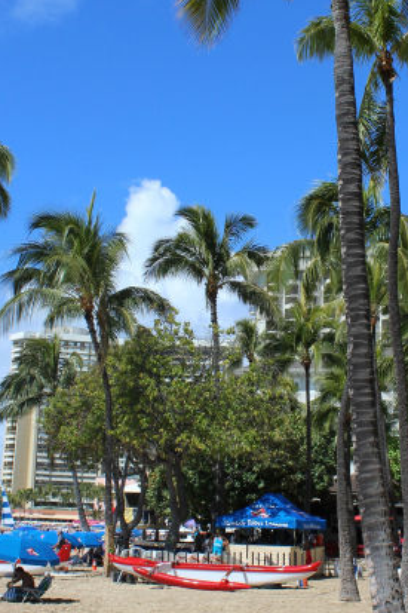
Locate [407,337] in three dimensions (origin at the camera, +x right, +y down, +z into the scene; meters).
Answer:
(6.68, 1.02, 32.45)

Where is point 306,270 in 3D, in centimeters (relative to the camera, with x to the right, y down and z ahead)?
(344, -120, 3326)

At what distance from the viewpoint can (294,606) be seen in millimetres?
21471

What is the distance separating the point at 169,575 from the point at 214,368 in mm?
10451

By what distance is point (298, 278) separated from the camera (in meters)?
34.6

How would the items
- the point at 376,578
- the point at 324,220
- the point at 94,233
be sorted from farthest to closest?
1. the point at 94,233
2. the point at 324,220
3. the point at 376,578

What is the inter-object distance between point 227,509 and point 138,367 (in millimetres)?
13037

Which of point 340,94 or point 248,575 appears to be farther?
point 248,575

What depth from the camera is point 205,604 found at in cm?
2194

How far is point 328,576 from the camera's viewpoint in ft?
105

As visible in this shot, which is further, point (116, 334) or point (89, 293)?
point (116, 334)

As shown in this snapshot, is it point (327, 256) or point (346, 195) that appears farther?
point (327, 256)

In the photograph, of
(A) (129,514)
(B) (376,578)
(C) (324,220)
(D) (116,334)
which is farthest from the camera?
(A) (129,514)

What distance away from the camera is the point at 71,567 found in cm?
3636

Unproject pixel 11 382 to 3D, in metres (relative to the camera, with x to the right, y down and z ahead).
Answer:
(-13.58, 5.32, 71.21)

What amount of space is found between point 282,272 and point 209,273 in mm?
5378

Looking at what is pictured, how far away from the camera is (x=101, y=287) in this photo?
3119 cm

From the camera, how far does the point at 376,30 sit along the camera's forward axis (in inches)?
755

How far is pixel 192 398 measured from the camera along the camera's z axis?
33.7 metres

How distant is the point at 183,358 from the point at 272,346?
415 inches

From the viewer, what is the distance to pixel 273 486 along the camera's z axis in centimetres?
4391

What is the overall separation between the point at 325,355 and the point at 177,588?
1934cm

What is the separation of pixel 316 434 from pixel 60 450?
12148 millimetres
